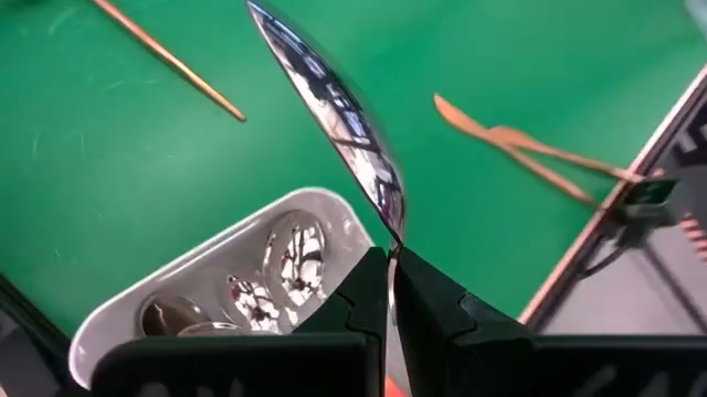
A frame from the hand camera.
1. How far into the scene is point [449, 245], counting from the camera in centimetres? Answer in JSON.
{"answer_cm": 31.1}
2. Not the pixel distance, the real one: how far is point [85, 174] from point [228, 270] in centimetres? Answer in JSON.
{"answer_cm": 11.0}
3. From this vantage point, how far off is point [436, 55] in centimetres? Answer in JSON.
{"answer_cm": 32.7}
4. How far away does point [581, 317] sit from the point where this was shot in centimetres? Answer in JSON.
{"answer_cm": 35.7}
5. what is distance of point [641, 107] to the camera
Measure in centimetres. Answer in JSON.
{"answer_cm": 42.2}
